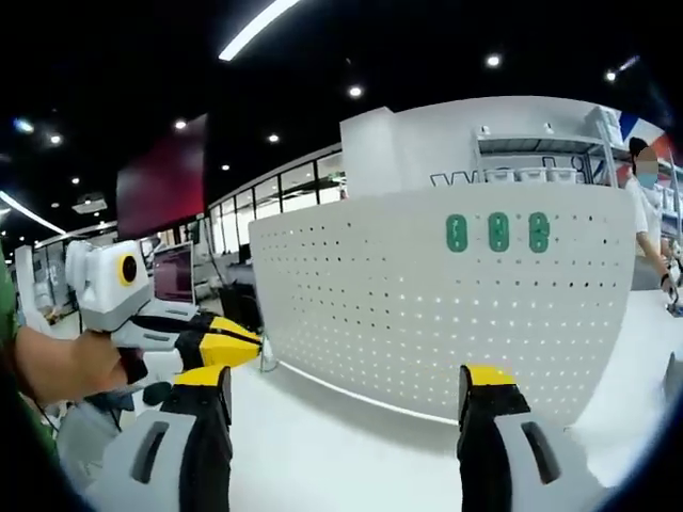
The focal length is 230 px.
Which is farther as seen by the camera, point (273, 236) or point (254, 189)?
point (254, 189)

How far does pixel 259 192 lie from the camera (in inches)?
197.10

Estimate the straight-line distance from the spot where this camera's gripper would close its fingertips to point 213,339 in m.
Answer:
0.112

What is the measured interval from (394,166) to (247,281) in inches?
87.03

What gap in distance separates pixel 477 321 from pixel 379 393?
0.752ft

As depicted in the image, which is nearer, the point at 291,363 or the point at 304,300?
the point at 304,300

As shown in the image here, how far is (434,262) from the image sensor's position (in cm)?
26.6

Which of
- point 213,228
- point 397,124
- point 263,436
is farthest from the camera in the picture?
point 213,228

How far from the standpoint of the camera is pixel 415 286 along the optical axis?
0.287m

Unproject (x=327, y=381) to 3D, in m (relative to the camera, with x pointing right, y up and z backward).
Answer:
(-0.039, -0.256, -0.444)

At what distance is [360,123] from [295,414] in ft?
9.919

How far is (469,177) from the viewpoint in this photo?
2142mm

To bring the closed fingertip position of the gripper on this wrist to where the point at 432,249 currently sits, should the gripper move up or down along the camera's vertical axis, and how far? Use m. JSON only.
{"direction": "up", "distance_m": 0.074}

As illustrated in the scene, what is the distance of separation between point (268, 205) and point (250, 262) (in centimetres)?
266.1

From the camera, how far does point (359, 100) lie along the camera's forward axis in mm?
2651

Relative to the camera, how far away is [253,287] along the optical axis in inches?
97.54

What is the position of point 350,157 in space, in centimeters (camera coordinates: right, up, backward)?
(7.3, 138.0, -268.8)

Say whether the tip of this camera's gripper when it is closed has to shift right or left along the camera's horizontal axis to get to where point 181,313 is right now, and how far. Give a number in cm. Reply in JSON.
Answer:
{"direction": "left", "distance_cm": 16.3}

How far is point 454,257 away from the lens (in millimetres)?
250

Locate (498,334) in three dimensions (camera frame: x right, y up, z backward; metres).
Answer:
(0.195, -0.089, -0.228)

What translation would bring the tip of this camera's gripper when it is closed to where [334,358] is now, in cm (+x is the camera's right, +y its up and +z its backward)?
(-3.1, -12.9, -28.4)

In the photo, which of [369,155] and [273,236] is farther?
[369,155]

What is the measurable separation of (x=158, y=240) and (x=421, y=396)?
19.876 feet

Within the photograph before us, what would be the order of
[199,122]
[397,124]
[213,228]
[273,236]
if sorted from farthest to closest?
[213,228] → [397,124] → [199,122] → [273,236]

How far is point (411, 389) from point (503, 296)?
21.4 cm

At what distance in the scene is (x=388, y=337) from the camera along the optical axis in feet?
1.076

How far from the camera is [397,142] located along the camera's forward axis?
8.034 ft
